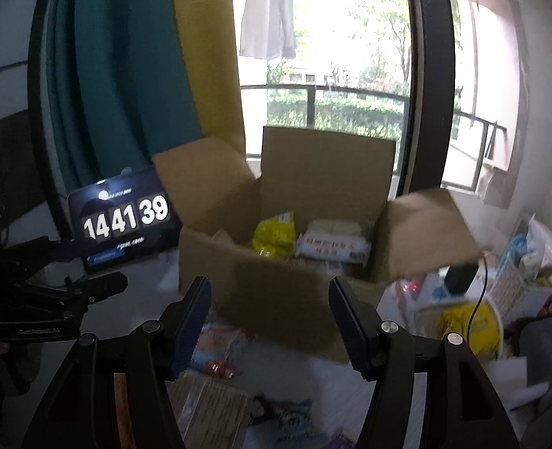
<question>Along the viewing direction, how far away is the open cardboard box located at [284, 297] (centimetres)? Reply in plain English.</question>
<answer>From where the picture was taken, the open cardboard box located at [284, 297] is about 26.1 cm away.</answer>
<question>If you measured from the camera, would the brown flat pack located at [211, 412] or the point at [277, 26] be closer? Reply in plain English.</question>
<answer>In the depth comparison of the brown flat pack located at [211, 412] and the point at [277, 26], the closer one is the brown flat pack located at [211, 412].</answer>
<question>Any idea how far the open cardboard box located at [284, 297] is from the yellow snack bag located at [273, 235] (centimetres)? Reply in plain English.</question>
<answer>Taking depth into account, the open cardboard box located at [284, 297] and the yellow snack bag located at [273, 235] are 14.0 cm apart.</answer>
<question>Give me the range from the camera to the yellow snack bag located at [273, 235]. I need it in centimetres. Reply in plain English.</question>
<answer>The picture puts the yellow snack bag located at [273, 235] at a depth of 38.4 cm.</answer>
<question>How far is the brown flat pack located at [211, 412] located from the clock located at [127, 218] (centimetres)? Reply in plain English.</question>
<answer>In the real scene, the brown flat pack located at [211, 412] and the clock located at [127, 218] are separated by 39.3 cm, point to point.</answer>
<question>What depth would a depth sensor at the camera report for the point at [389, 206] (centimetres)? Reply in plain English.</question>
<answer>The distance from the camera to the point at [389, 206] is 38.0 cm.</answer>
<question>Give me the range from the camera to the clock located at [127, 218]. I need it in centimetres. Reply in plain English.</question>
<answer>The distance from the camera to the clock located at [127, 218] is 41.3 cm.</answer>
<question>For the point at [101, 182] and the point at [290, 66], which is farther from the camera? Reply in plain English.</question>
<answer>From the camera's viewpoint, the farther of the point at [101, 182] and the point at [290, 66] is the point at [290, 66].</answer>
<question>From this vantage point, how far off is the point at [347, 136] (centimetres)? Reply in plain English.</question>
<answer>The picture puts the point at [347, 136] at a depth of 40.2 cm.</answer>
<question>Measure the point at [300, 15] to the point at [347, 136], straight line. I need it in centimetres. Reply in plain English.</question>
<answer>Measured point to point, the point at [300, 15] and the point at [347, 136] are 163.5 cm apart.</answer>
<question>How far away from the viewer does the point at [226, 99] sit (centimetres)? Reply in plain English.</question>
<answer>The point at [226, 99] sits 39.1 cm from the camera.</answer>
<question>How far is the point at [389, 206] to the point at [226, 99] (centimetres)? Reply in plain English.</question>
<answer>The estimated distance from the point at [226, 99] to the point at [389, 206] is 35.2 cm.</answer>
